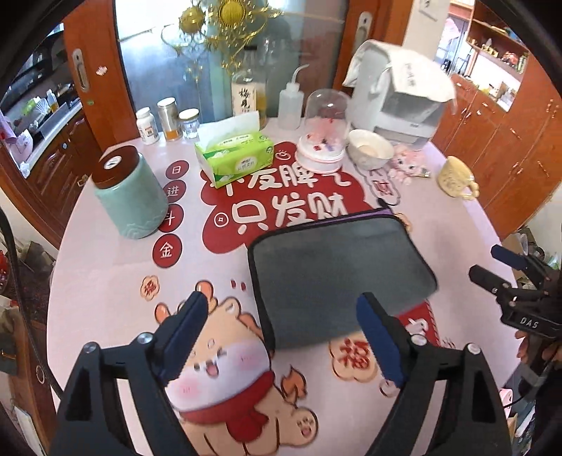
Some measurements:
(1) Would you say the towel @ (337,277) lies more than 10 cm from where the camera is? Answer yes or no.
Solution: Yes.
(2) What's the depth to the surface at (119,306) in centimeters? Digits only.
Solution: 26.3
(3) In terms of distance to the camera, which is greater: the surface at (334,270) or the surface at (151,165)?
Solution: surface at (151,165)
(4) Give me the range from the camera to the surface at (137,310). Use centimeters. Digits only.
Solution: 26.5
